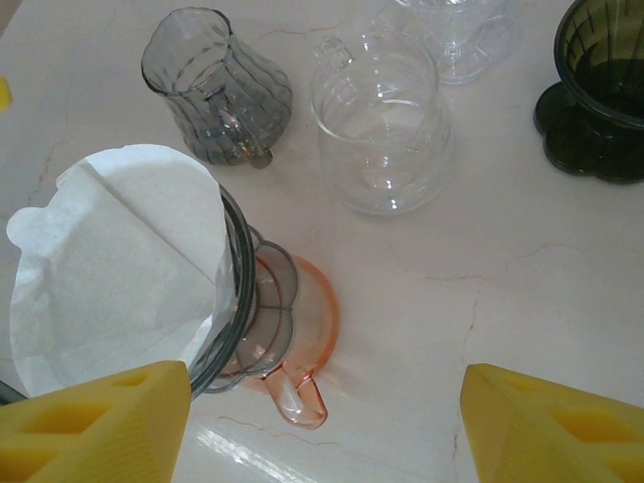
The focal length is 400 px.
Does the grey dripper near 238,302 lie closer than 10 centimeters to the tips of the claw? yes
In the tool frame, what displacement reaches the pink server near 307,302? left by 1.3 centimeters, down by 10.7 centimeters and forward by 18.3 centimeters
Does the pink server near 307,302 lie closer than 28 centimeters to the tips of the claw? yes
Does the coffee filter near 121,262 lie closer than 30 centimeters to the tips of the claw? yes
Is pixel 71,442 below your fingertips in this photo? yes
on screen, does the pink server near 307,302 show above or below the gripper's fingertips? above
